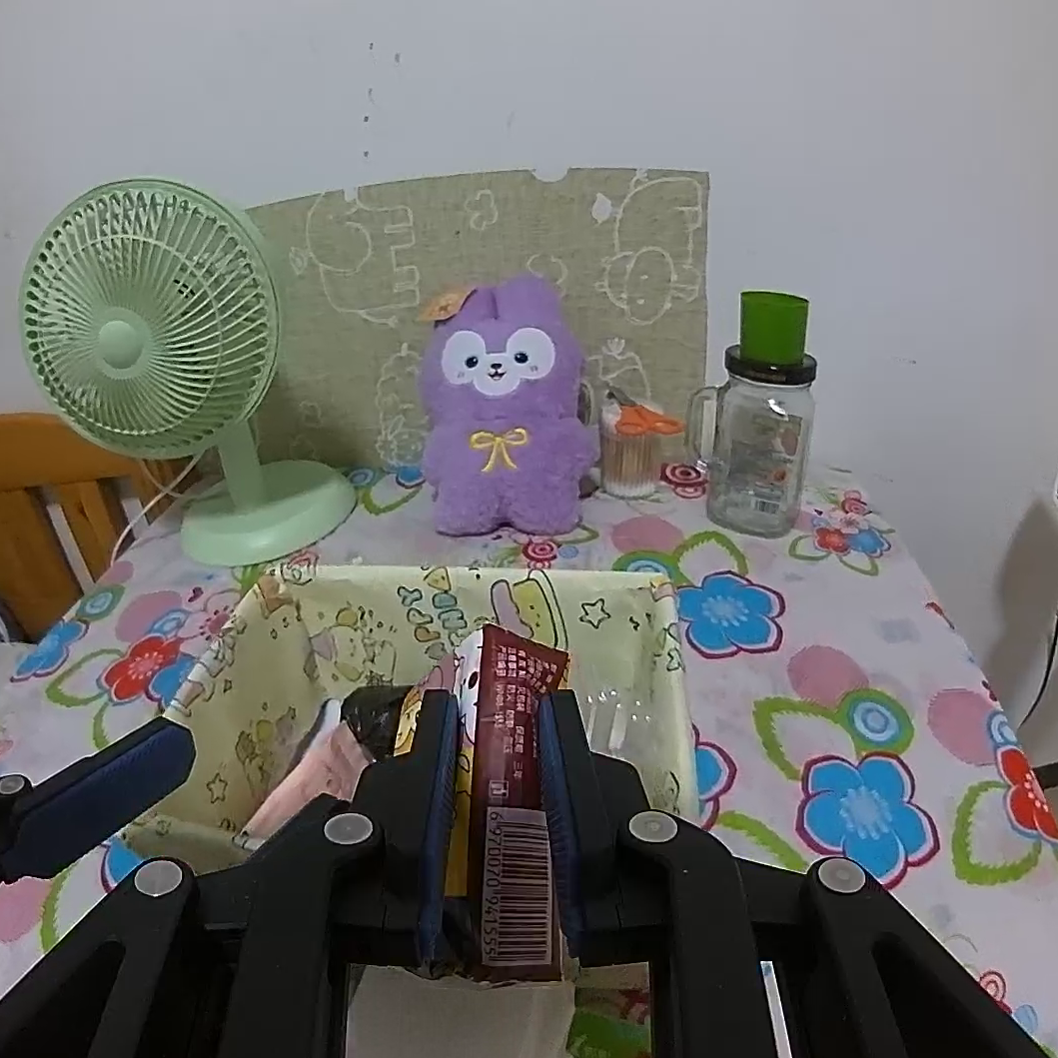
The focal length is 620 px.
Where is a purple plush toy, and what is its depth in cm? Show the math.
Location: (509, 454)
Endpoints: (426, 408), (576, 403)
Size in the image = √((576 - 426)² + (408 - 403)²) = 150 px
True size ≈ 12.1 cm
Depth = focal length · true size / size in the image = 620 · 12.1 / 150 = 50.0 cm
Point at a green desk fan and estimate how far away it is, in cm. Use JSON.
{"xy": [148, 296], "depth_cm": 33.2}
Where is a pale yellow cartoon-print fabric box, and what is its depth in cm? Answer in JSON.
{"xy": [309, 634], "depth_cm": 30.9}
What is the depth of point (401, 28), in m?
0.390
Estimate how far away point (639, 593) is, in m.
0.268
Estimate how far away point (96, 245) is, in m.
0.310
